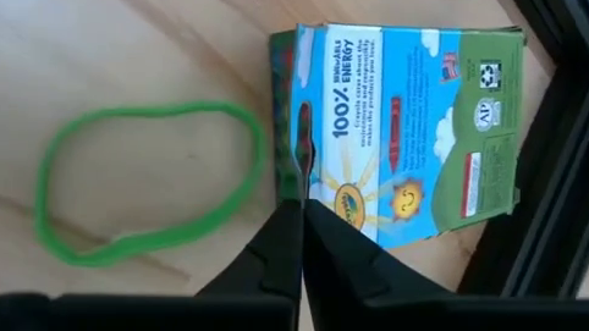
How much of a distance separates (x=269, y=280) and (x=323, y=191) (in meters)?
0.06

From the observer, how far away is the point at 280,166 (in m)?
0.13

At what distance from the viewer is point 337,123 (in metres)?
0.12

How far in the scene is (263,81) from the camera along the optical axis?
12.9 cm

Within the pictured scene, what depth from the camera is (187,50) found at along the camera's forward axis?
0.372 feet

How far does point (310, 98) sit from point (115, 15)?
0.06 m

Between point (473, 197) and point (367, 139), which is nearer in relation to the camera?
point (367, 139)

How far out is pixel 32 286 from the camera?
102 millimetres

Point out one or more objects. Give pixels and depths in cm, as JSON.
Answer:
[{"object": "black metal frame rail", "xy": [568, 109], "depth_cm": 22.5}, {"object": "wooden tabletop", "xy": [55, 25], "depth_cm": 9.4}]

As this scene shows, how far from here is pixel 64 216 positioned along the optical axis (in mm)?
103

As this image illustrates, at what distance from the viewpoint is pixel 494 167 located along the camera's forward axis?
175 millimetres

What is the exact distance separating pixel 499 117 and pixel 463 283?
0.09 m

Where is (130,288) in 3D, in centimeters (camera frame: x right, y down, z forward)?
(-4.9, 3.7, 11.7)

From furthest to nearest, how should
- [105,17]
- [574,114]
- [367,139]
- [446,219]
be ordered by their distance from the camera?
[574,114]
[446,219]
[367,139]
[105,17]

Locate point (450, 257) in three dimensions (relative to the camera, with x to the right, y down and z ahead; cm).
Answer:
(7.6, 4.5, 20.3)

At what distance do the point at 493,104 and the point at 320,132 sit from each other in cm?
8.9

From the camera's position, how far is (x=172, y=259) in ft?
0.40
